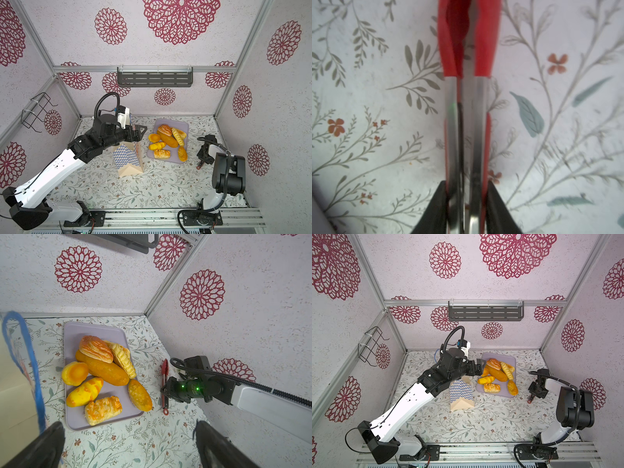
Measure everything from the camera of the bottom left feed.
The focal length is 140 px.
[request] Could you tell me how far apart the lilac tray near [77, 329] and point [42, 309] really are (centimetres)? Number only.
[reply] 15.8
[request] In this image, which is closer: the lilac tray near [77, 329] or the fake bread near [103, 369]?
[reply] fake bread
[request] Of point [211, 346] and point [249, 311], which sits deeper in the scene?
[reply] point [211, 346]
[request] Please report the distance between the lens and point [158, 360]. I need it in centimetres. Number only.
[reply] 71.8
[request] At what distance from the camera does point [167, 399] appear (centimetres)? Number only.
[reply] 58.9
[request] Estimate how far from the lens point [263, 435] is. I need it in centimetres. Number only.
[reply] 63.4
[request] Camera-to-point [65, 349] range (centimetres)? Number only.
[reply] 45.2
